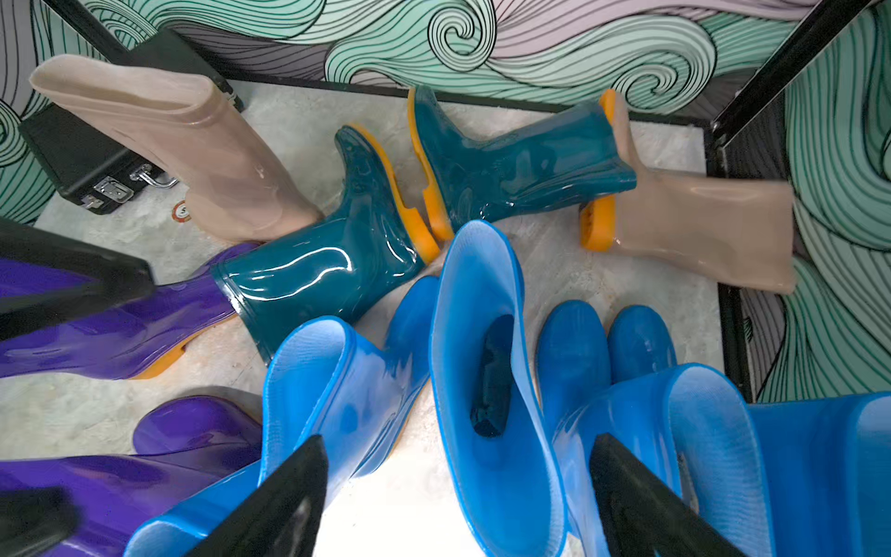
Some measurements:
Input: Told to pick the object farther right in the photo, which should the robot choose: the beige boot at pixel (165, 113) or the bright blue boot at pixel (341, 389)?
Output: the bright blue boot
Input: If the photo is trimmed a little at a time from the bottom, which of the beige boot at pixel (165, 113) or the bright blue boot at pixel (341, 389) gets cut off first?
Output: the bright blue boot
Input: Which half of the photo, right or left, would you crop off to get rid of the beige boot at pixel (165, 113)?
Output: left
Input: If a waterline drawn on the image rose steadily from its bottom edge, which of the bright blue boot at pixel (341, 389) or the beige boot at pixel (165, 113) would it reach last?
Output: the beige boot
